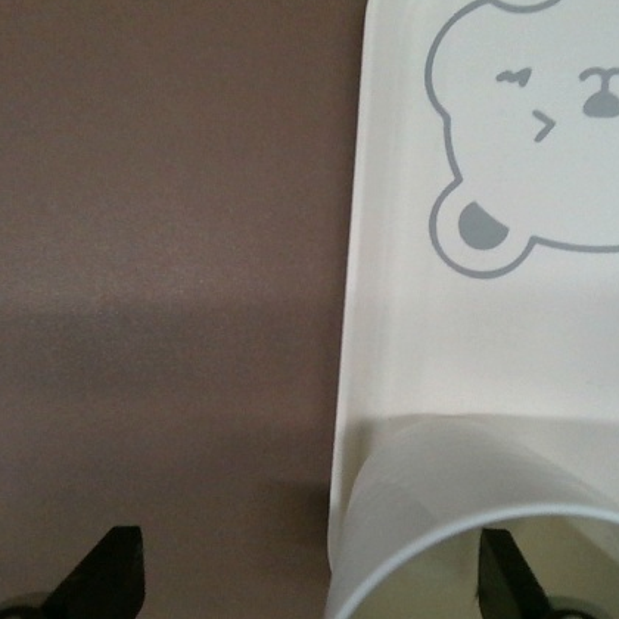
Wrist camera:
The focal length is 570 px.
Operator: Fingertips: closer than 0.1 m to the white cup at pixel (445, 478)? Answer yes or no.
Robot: Yes.
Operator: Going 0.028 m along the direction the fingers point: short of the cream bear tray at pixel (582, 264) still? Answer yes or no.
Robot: No.
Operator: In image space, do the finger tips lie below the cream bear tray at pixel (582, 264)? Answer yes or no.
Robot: Yes.
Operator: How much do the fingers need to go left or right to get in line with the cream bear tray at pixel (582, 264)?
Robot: 0.080 m to the right.
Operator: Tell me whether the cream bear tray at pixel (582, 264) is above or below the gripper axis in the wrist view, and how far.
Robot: 0.085 m up.
